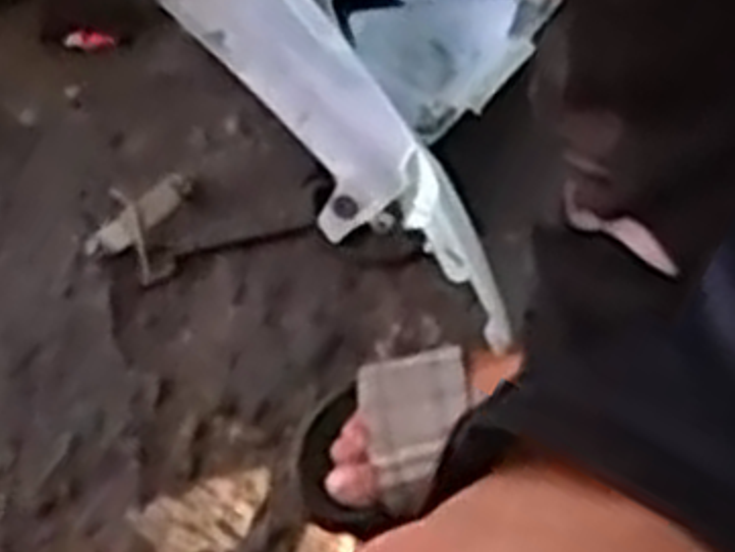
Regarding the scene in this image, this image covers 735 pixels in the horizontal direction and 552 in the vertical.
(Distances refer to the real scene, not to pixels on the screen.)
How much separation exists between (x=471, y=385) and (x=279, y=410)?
0.143 m

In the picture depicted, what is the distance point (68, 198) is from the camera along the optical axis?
3.978ft

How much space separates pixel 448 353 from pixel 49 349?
11.35 inches

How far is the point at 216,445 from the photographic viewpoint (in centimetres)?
116.1

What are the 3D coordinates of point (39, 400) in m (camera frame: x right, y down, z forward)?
(-0.234, 0.089, 1.144)

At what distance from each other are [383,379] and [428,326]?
87 millimetres

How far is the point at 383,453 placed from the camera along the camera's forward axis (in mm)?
1120

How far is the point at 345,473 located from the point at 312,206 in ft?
0.730

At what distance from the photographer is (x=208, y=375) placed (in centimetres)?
118.0

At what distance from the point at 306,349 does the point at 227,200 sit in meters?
0.131

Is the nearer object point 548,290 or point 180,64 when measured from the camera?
point 548,290

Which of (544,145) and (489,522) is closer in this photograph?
(489,522)

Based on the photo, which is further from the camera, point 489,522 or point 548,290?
point 548,290

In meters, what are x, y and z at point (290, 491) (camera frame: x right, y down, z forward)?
(-0.055, 0.154, 1.154)

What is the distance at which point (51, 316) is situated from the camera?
117.6 cm

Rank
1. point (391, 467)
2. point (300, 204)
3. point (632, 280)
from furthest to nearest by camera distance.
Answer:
point (300, 204), point (391, 467), point (632, 280)

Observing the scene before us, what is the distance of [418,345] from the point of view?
3.979ft

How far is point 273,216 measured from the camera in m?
1.229

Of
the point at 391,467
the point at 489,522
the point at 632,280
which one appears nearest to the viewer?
the point at 489,522

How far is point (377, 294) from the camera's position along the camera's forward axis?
1.216 m

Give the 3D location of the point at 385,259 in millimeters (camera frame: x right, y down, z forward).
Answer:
(14, -12, 1227)

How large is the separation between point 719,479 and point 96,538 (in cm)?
97.0

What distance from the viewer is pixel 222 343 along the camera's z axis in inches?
46.86
